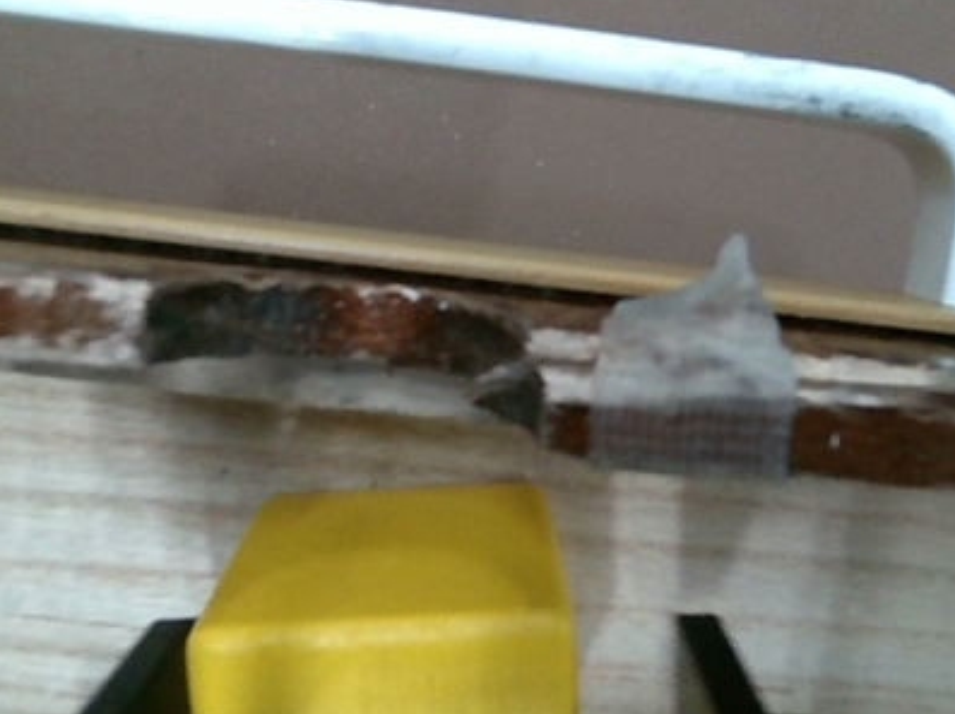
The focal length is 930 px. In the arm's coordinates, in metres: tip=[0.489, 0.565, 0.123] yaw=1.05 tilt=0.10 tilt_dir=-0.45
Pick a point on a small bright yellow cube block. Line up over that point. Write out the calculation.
Small bright yellow cube block: pixel (390, 710)
Spot straight below the gripper: (437, 642)
Offset right in the image ~ -0.003 m
Offset up in the image ~ 0.020 m, ignoring height (the point only appears below the landing spot because of the viewpoint)
Image right, in the arm's axes = (cos(yaw), sin(yaw)) = (cos(1.05), sin(1.05)) = (0.498, 0.867)
Image up, in the arm's axes = (-sin(yaw), cos(yaw)) = (-0.867, 0.498)
Move = offset right * image right + offset up * image up = -0.003 * (0.498, 0.867) + 0.020 * (-0.867, 0.498) = (-0.019, 0.007) m
New position = tip + move = (0.489, 0.565) + (-0.019, 0.007) = (0.470, 0.572) m
Length of the move = sqrt((-0.019)**2 + 0.007**2) = 0.02025 m
Lined up to begin with (within 0.02 m)? 0.02025 >= 0.02, so no
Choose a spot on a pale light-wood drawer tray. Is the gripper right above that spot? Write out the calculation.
Pale light-wood drawer tray: pixel (15, 494)
Spot straight below the gripper: (437, 642)
Offset right in the image ~ -0.070 m
Offset up in the image ~ 0.030 m
Image right, in the arm's axes = (cos(yaw), sin(yaw)) = (cos(1.05), sin(1.05)) = (0.498, 0.867)
Image up, in the arm's axes = (-sin(yaw), cos(yaw)) = (-0.867, 0.498)
Move = offset right * image right + offset up * image up = -0.070 * (0.498, 0.867) + 0.030 * (-0.867, 0.498) = (-0.061, -0.046) m
New position = tip + move = (0.489, 0.565) + (-0.061, -0.046) = (0.428, 0.519) m
Length of the move = sqrt((-0.061)**2 + (-0.046)**2) = 0.076 m
Lined up (within 0.02 m)? 0.076 >= 0.02, so no
